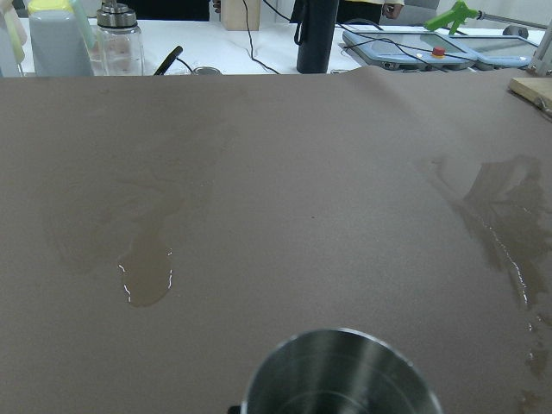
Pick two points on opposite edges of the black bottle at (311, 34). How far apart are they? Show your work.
Physical size ≈ 7.7 cm
Endpoints: (296, 32), (332, 38)
Apparent size = √((332 − 296)² + (38 − 32)²) = 36 px
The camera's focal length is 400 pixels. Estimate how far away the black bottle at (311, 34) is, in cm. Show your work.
Depth = focal length × physical size / apparent size = 400 × 7.7 / 36 = 85.6 cm
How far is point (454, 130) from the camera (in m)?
0.492
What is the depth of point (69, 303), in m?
0.246
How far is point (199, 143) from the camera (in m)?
0.410
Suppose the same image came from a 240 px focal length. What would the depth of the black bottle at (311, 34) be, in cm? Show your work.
Depth = focal length × physical size / apparent size = 240 × 7.7 / 36 = 51.3 cm
